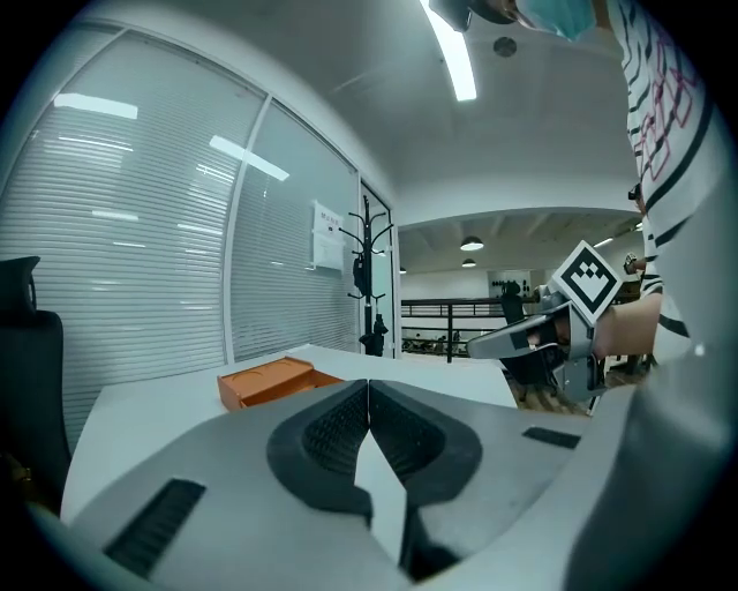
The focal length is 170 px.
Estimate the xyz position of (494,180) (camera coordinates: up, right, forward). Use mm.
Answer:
(1547, 1699, 1782)

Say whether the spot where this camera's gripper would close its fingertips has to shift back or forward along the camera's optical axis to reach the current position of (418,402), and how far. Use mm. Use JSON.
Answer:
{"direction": "back", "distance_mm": 39}

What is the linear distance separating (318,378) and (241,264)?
639 millimetres

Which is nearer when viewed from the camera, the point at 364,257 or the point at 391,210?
the point at 364,257

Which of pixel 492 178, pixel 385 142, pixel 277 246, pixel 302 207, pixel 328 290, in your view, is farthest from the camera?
pixel 385 142

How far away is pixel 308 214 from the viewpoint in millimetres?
1082

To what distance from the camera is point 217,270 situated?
0.613 metres

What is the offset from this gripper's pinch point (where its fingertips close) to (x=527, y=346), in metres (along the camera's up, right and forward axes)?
(-0.002, 0.167, 0.038)

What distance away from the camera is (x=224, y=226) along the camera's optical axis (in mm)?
626

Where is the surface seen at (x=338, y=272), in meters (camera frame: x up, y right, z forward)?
(0.182, -0.223, 1.350)

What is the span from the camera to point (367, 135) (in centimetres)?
183.0

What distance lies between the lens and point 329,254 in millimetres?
1241

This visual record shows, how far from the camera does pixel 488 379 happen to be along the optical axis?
48.3cm

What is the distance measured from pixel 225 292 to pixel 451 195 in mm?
2713

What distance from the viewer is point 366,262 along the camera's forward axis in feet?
3.929

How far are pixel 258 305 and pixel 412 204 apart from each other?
2492mm

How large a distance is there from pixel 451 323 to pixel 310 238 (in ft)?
6.591

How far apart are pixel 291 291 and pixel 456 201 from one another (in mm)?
2382

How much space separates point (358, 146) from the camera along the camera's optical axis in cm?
165.4

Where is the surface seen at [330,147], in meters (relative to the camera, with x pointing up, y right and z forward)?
(1.319, -0.322, 1.255)

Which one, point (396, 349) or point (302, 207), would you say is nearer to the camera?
point (302, 207)

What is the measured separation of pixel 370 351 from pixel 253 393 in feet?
2.878

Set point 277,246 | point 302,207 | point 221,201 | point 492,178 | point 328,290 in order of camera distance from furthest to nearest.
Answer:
point 492,178 → point 328,290 → point 302,207 → point 277,246 → point 221,201

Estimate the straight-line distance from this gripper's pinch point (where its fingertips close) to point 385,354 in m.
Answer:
2.292

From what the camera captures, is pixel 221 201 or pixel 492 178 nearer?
pixel 221 201

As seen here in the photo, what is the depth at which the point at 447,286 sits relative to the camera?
163.46 inches

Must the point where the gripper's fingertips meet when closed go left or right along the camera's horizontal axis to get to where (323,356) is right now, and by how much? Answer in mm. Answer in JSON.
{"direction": "left", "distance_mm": 220}
